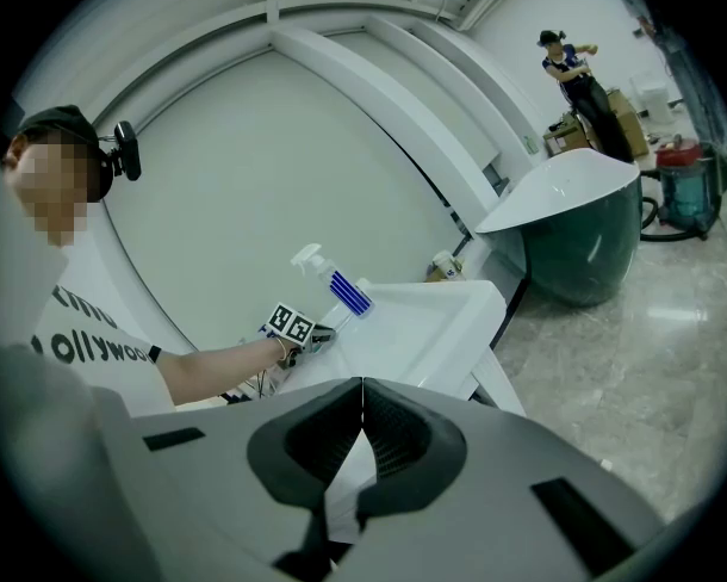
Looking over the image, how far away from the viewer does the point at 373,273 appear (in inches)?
35.97

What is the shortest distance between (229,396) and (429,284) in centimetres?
70.5

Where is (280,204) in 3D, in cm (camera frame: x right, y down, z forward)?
(-39.0, -40.6, 75.8)

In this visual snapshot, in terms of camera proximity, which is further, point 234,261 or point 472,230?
point 472,230

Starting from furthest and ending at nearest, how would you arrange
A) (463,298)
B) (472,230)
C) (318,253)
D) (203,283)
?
(472,230), (203,283), (318,253), (463,298)

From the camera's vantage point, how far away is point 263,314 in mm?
758

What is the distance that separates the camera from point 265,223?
2.433 ft

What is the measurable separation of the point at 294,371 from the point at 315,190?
802mm

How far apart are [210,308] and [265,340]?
536 millimetres

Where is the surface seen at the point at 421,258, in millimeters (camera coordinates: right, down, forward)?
(333, -189, 1001)

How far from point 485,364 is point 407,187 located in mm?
1025

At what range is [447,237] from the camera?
1064 mm

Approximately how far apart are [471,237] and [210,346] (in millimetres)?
1659

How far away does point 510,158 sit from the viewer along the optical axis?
44.86 inches

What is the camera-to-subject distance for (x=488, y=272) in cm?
84.1

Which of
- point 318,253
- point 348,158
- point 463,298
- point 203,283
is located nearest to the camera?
point 463,298

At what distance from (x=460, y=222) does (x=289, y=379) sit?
1.31 metres

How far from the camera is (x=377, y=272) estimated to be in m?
0.92

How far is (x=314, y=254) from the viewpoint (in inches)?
17.83

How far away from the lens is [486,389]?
24.2 cm

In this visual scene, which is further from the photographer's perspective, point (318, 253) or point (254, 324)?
point (254, 324)

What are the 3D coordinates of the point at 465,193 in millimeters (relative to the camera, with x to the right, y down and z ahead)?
(592, -567, 891)

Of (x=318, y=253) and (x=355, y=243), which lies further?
(x=355, y=243)
